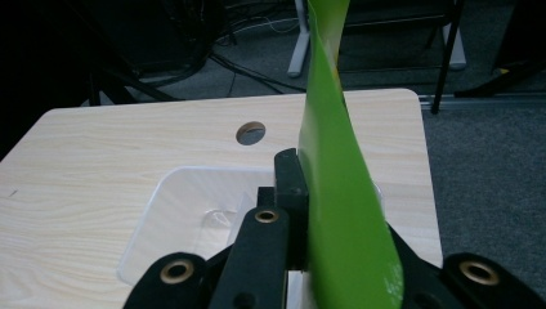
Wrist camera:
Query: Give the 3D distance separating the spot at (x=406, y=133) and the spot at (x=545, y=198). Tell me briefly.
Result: roughly 793 millimetres
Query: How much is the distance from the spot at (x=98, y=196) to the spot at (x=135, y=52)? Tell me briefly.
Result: Approximately 1408 millimetres.
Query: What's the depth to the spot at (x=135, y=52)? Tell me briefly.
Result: Approximately 1594 millimetres.
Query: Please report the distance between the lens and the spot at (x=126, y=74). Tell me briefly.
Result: 1558 millimetres or so.
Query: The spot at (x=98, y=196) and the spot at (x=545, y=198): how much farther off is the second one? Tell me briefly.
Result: Estimated 376 millimetres.
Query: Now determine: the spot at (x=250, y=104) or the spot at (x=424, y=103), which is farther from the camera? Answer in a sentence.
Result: The spot at (x=424, y=103) is the more distant one.
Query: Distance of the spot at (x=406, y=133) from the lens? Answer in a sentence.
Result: It's roughly 374 millimetres from the lens.
